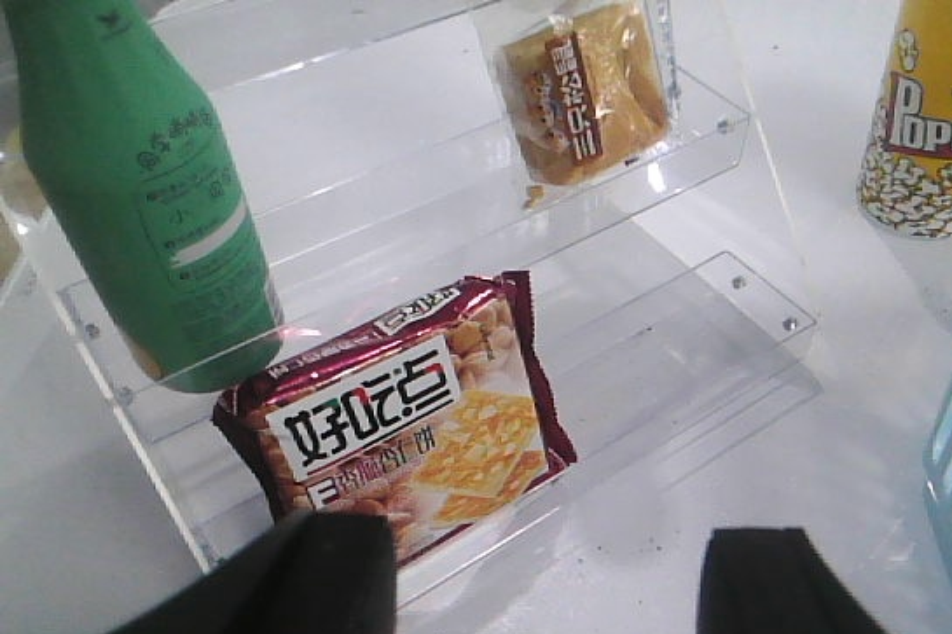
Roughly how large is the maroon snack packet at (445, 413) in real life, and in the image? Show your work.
Physical size ≈ 13.5 cm
Edge pixels: (268, 496), (542, 369)
Size in the image = sqrt((542 - 268)^2 + (496 - 369)^2) = 302 px
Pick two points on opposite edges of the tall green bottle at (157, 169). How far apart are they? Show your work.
Physical size ≈ 6.3 cm
Edge pixels: (60, 221), (222, 135)
Size in the image = sqrt((222 - 60)^2 + (221 - 135)^2) = 183 px
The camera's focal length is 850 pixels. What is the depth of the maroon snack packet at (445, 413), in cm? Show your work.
Depth = focal length * physical size / size in the image = 850 * 13.5 / 302 = 38.0 cm
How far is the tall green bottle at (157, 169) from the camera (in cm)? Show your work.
Depth = focal length * physical size / size in the image = 850 * 6.3 / 183 = 29.3 cm
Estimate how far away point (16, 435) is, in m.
0.48
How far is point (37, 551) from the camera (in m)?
0.44
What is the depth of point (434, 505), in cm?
40.5
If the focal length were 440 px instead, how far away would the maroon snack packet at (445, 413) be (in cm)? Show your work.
Depth = focal length * physical size / size in the image = 440 * 13.5 / 302 = 19.7 cm
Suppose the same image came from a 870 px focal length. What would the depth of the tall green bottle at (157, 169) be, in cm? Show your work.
Depth = focal length * physical size / size in the image = 870 * 6.3 / 183 = 30.0 cm
